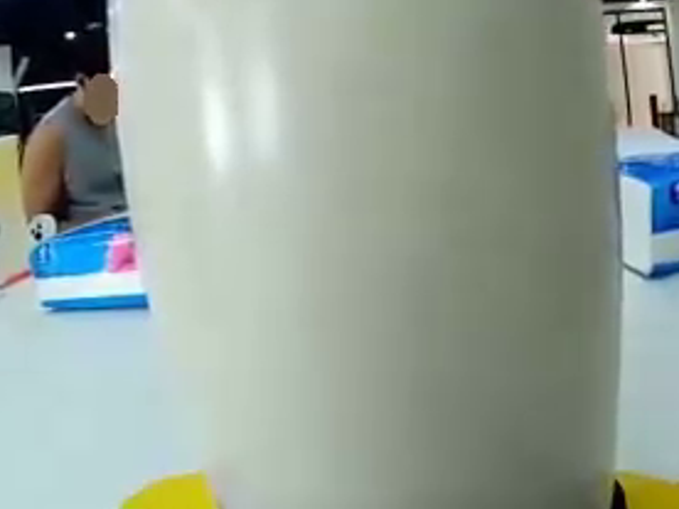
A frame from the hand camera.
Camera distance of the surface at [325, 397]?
about 2 in
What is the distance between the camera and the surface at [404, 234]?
about 2 in
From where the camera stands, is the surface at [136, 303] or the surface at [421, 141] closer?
the surface at [421, 141]
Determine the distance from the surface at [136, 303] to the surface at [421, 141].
about 14 in
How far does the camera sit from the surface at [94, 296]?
about 15 in
